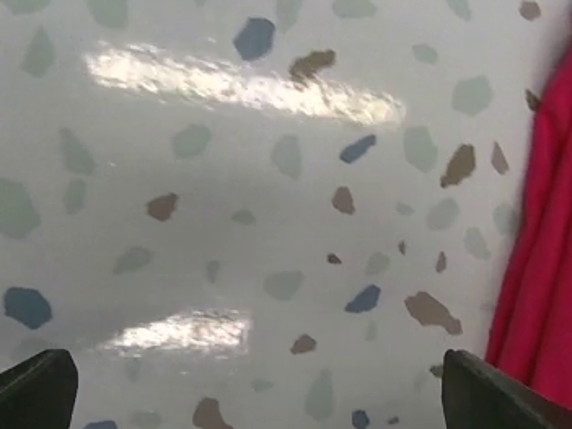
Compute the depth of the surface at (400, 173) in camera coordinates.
It's about 0.243m away.
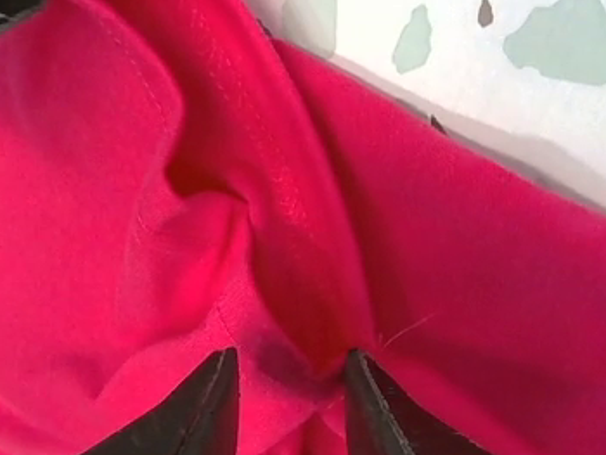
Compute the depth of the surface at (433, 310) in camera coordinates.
It's about 0.152m away.
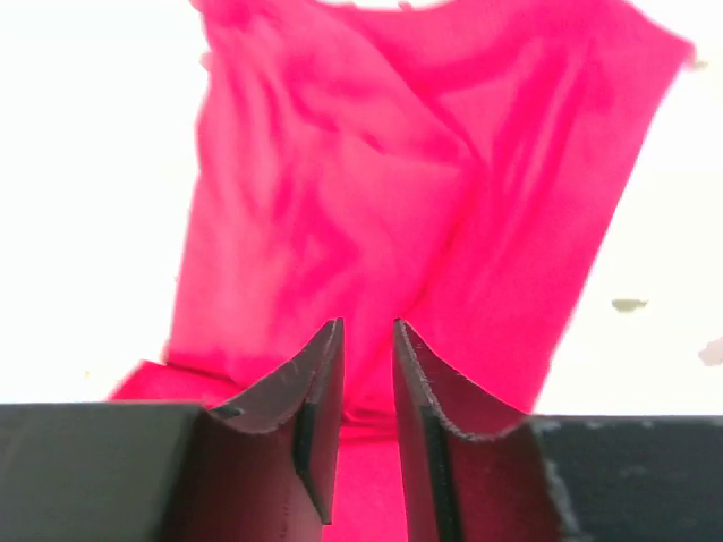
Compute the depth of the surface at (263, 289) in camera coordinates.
It's about 0.263m away.
